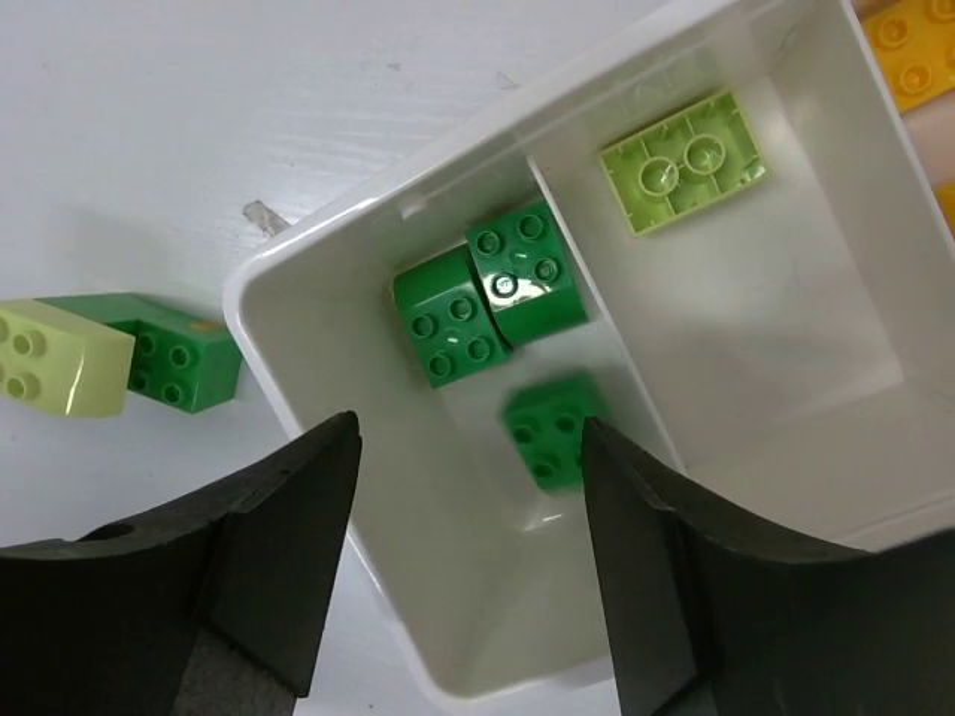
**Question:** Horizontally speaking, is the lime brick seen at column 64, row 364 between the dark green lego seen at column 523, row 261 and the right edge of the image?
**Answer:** No.

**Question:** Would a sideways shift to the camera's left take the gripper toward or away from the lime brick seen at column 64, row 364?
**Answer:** Toward.

